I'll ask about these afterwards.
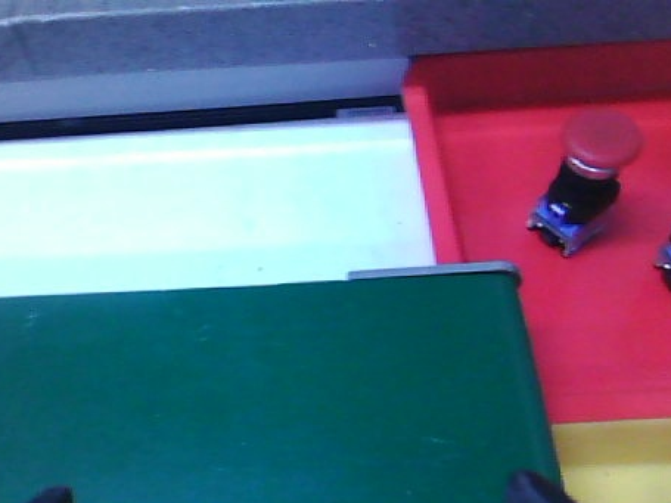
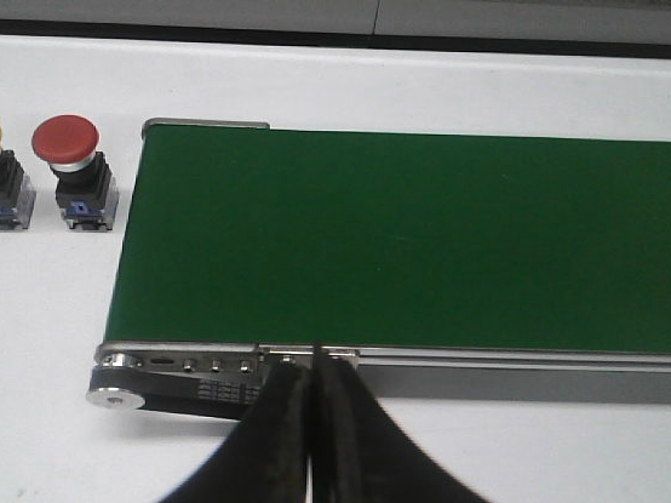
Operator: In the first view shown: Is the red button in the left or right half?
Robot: right
